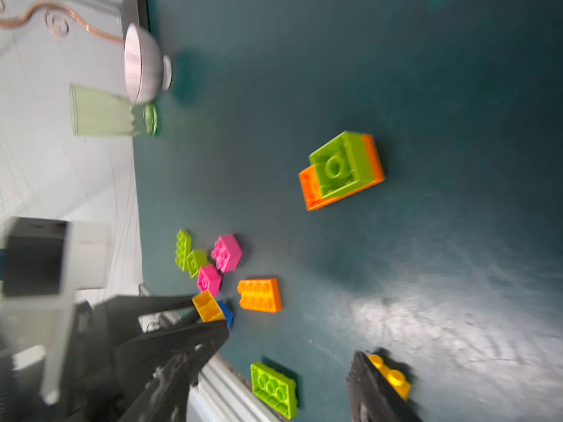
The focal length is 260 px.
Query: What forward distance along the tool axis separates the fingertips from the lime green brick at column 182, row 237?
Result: Looks like 33.6 centimetres.
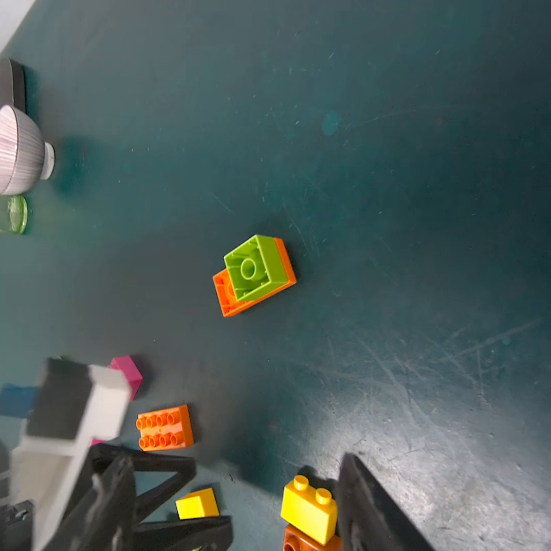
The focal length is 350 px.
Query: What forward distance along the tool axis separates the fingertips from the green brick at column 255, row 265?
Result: Looks like 14.7 centimetres.
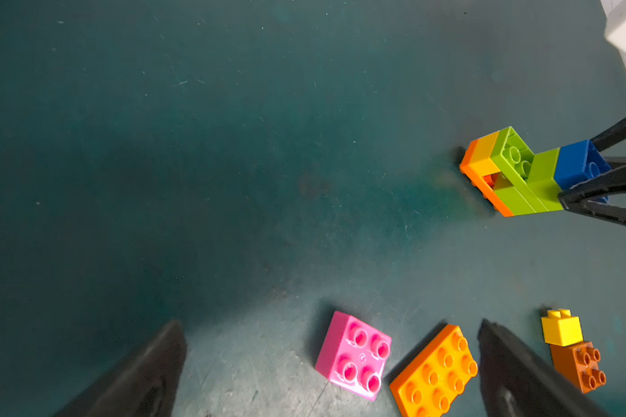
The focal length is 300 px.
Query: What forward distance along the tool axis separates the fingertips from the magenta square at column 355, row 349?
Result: Looks like 4.3 centimetres.
